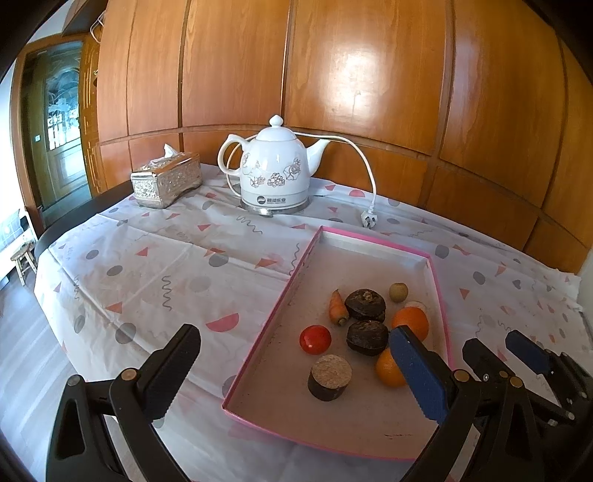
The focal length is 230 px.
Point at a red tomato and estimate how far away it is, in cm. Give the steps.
Location: (315, 337)
Edge pixels: (299, 339), (331, 339)
Span in pixels = 331 - 299 = 32 px
True span ≈ 2.9 cm
Depth = focal length * true span / span in pixels = 230 * 2.9 / 32 = 20.8 cm
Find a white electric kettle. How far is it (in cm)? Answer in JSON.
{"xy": [277, 168], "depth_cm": 39.3}
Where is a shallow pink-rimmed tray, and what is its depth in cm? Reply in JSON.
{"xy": [377, 421], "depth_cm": 14.9}
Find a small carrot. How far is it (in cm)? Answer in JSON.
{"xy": [338, 313], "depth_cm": 22.8}
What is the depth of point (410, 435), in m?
0.13
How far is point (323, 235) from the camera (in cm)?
35.9
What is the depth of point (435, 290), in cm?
25.7
